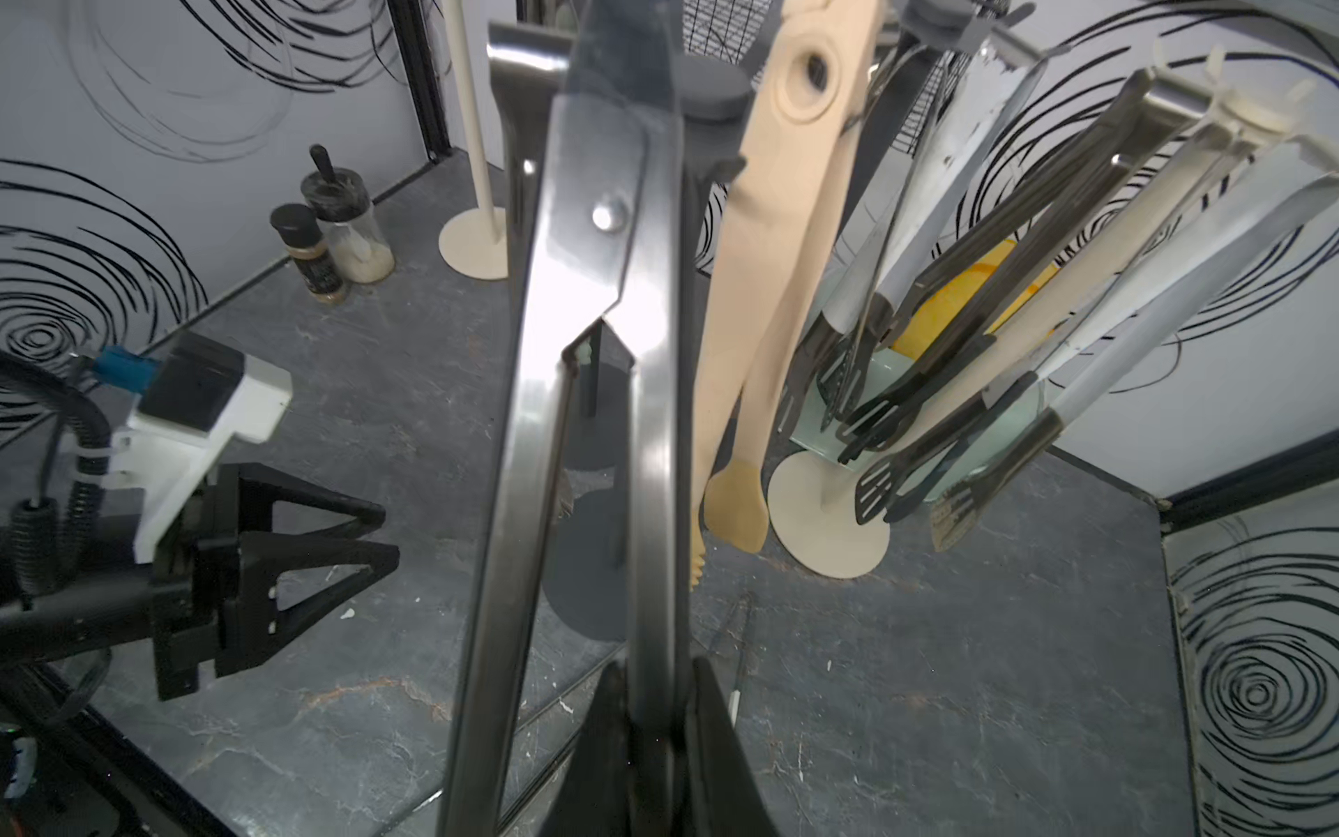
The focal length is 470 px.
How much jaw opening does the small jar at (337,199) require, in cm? roughly 5.9 cm
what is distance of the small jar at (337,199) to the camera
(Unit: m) roughly 0.514 m
